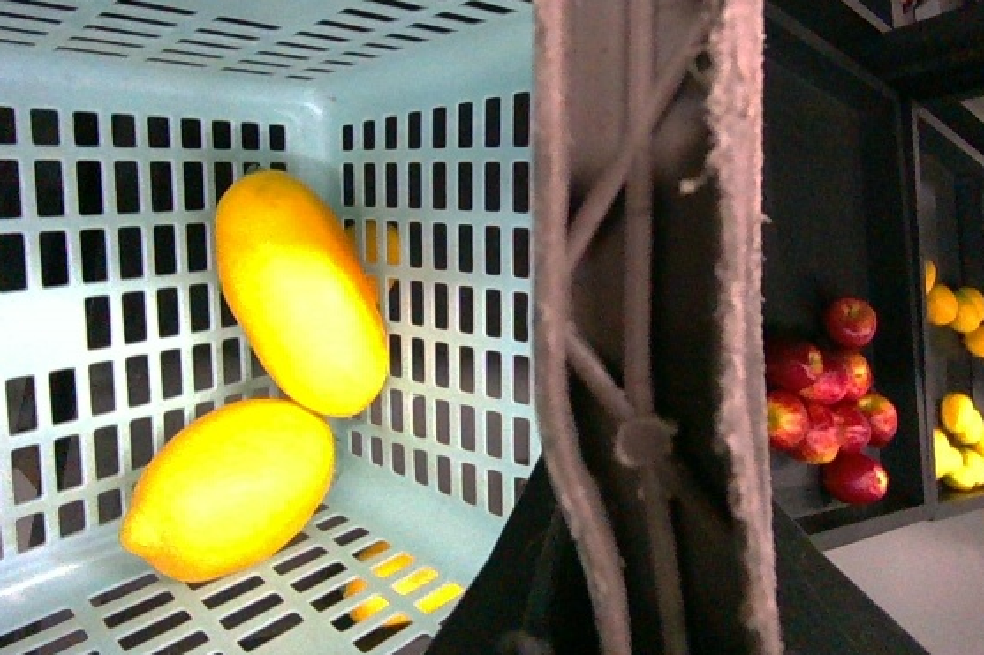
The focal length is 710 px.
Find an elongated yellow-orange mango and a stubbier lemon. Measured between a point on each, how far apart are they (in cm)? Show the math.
Elongated yellow-orange mango: at (301, 288), depth ≈ 28.7 cm
Stubbier lemon: at (232, 488), depth ≈ 27.3 cm
Gap in the image plane ≈ 8.0 cm
Depth gap = 28.7 - 27.3 = 1.4 cm
Straight-line distance = sqrt(gap in the image plane^2 + depth gap^2) = sqrt(8.0^2 + 1.4^2) = 8.1 cm
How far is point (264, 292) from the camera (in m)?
0.281
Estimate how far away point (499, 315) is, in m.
0.283
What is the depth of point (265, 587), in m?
0.275
